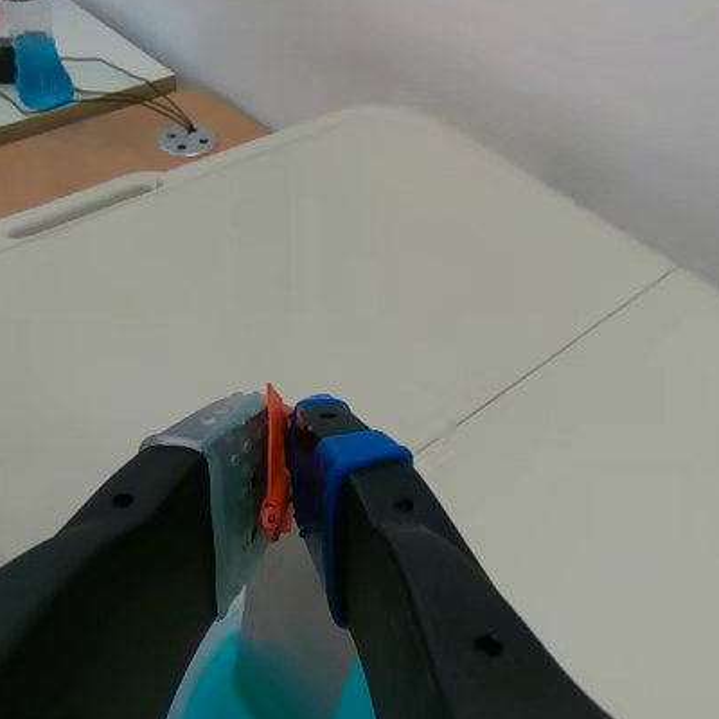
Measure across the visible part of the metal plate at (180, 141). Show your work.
Real span ≈ 7.5 cm
Edges: (157, 141), (216, 141)
Apparent span = 216 - 157 = 59 px
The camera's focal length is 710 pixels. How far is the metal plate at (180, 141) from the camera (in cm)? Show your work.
Distance from the camera = focal length · real span / apparent span = 710 · 7.5 / 59 = 90.3 cm
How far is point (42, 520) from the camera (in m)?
0.30
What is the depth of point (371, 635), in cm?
8.9
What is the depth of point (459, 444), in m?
0.34
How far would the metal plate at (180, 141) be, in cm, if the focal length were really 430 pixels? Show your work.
Distance from the camera = focal length · real span / apparent span = 430 · 7.5 / 59 = 54.7 cm
